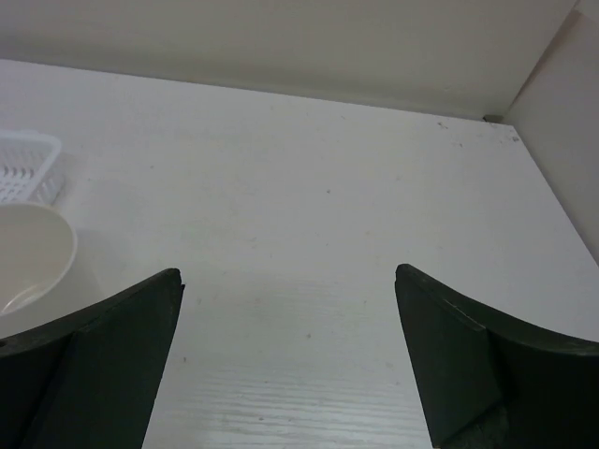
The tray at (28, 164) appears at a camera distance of 31 centimetres.
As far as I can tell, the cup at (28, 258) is 24 centimetres from the camera.
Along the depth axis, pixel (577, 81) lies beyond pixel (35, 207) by 20 centimetres.
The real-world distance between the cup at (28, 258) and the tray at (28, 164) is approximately 12 centimetres.
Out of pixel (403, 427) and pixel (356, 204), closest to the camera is pixel (403, 427).
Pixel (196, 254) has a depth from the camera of 29 centimetres.
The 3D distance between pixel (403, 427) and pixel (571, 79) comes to 42 centimetres.
